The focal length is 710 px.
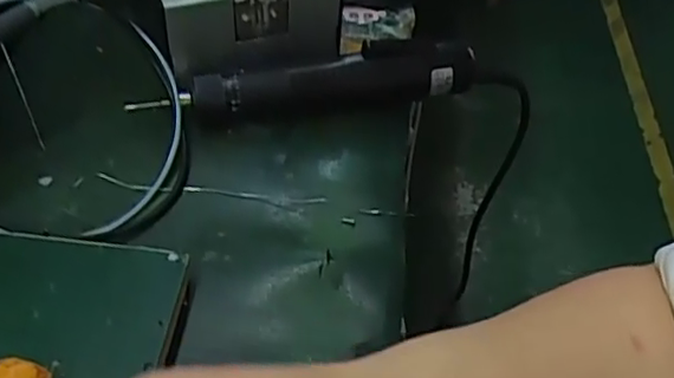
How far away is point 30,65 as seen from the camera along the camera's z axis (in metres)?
0.463

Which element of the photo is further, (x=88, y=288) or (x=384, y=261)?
(x=384, y=261)

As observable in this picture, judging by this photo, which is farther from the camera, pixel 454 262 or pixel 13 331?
pixel 454 262

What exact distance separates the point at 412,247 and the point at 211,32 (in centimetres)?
93.1

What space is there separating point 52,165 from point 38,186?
1.7cm

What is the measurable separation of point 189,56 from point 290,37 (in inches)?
2.77

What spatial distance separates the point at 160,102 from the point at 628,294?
30.3cm

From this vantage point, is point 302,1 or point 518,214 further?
point 518,214

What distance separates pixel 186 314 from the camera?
38.0 centimetres

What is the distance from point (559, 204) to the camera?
146.1 cm

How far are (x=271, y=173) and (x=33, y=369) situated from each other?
0.639 ft

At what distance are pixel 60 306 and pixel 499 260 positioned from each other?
1.114 metres

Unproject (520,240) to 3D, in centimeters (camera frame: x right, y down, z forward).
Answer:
(36.0, 10.1, 139.1)

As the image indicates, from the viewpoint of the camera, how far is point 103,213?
42.0 centimetres

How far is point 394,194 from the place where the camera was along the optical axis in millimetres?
444

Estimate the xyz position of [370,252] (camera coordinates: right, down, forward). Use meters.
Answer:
(0.020, 0.037, 0.412)

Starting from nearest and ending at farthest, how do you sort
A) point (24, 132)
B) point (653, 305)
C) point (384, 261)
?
1. point (653, 305)
2. point (384, 261)
3. point (24, 132)

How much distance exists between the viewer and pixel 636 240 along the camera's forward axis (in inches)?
58.01

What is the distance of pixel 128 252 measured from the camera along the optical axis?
37.5 centimetres

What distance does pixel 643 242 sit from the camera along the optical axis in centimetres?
148.3

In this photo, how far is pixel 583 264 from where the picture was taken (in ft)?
4.772

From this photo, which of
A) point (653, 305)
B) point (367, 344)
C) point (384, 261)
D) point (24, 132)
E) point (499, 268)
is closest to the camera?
point (653, 305)

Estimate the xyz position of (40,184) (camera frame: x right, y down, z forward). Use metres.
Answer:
(-0.180, -0.003, 0.431)
